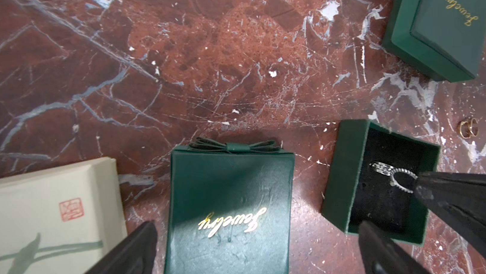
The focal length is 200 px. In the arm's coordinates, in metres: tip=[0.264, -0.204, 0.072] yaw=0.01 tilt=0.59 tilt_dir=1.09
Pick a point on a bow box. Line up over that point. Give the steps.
Bow box: at (231, 181)
Spot straight below the gripper: (240, 202)
Offset right in the picture ~ -0.006 m
Offset up in the picture ~ 0.014 m
Picture right, in the arm's axes = (cos(yaw), sin(yaw)) = (cos(0.01), sin(0.01)) = (1.000, 0.010)
Picture up, in the arm's axes = (-sin(yaw), cos(yaw)) = (-0.010, 1.000)
Move = offset right * picture right + offset up * picture up = -0.006 * (1.000, 0.010) + 0.014 * (-0.010, 1.000) = (-0.006, 0.014) m
Goal = tip + move = (0.264, -0.204) + (-0.006, 0.014) = (0.258, -0.190) m
Length of the move = sqrt((-0.006)**2 + 0.014**2) = 0.015 m
Lined up before moving (within 0.02 m)? 0.015 < 0.02, so yes
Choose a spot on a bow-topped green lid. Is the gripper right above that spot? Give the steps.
Bow-topped green lid: at (203, 145)
Spot straight below the gripper: (240, 202)
Offset right in the picture ~ -0.024 m
Offset up in the picture ~ 0.036 m
Picture right, in the arm's axes = (cos(yaw), sin(yaw)) = (cos(0.01), sin(0.01)) = (1.000, 0.010)
Picture up, in the arm's axes = (-sin(yaw), cos(yaw)) = (-0.010, 1.000)
Move = offset right * picture right + offset up * picture up = -0.024 * (1.000, 0.010) + 0.036 * (-0.010, 1.000) = (-0.024, 0.036) m
Goal = tip + move = (0.264, -0.204) + (-0.024, 0.036) = (0.240, -0.168) m
Length of the move = sqrt((-0.024)**2 + 0.036**2) = 0.043 m
Lined up (within 0.02 m)? 0.043 >= 0.02, so no
